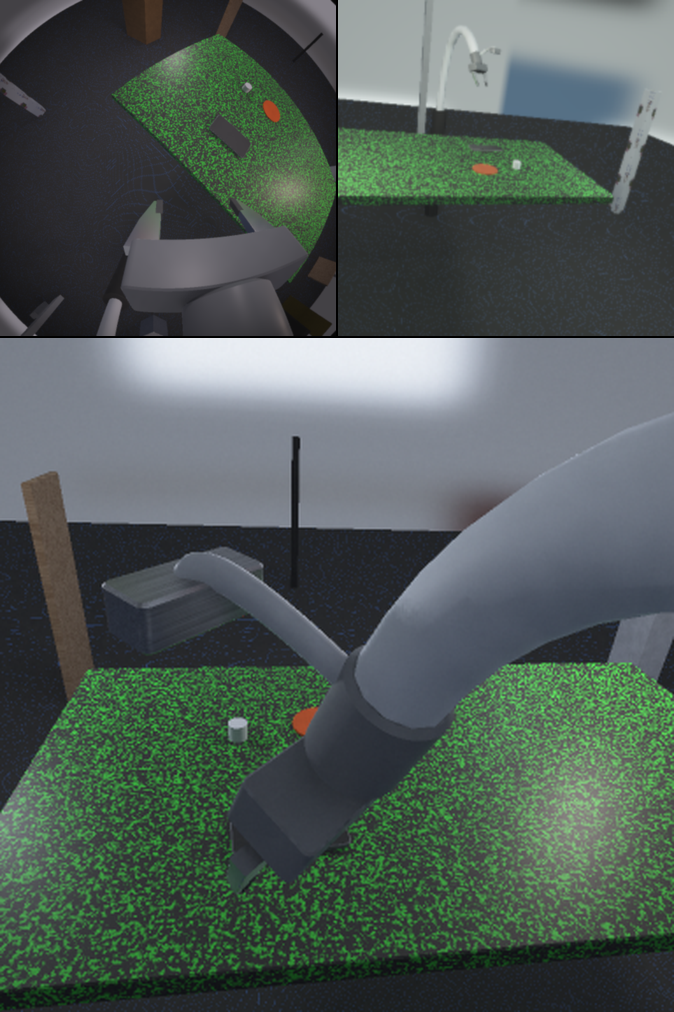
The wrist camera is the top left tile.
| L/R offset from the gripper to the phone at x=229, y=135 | 16.1 centimeters right. |
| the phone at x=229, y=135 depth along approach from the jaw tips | 28.9 centimeters. |
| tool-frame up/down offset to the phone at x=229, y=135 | 3.9 centimeters up. |
